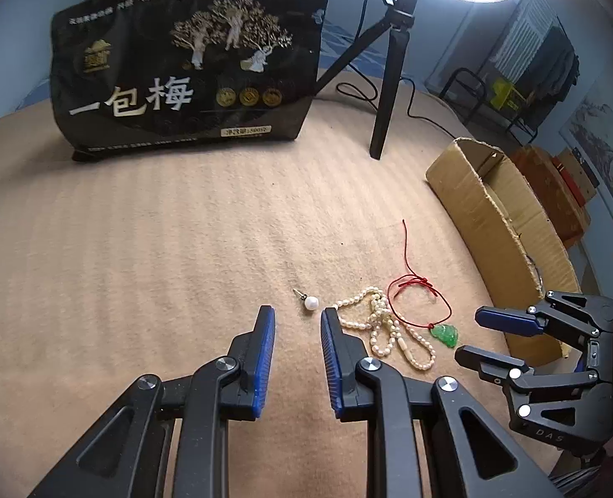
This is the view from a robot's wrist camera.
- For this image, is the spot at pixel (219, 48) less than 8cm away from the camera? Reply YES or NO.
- NO
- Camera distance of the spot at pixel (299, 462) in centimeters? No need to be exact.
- 11cm
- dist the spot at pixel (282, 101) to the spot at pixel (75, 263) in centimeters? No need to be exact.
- 21cm
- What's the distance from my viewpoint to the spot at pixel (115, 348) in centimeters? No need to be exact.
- 11cm
